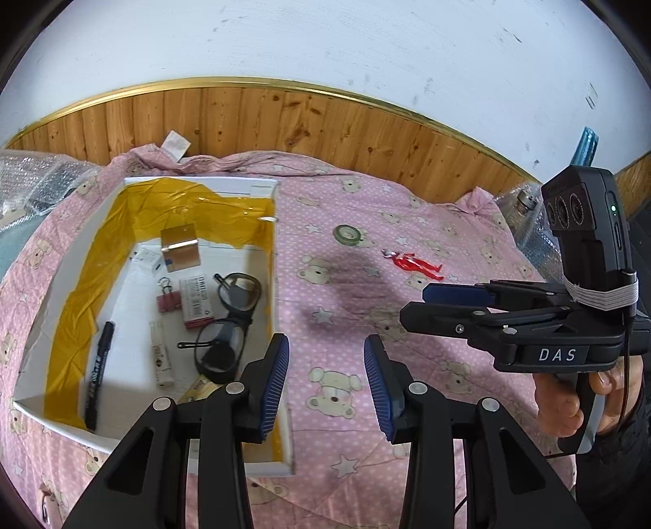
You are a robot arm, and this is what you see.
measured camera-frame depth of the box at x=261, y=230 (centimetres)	34.9
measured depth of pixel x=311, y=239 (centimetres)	42.2
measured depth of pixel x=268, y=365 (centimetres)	9.2
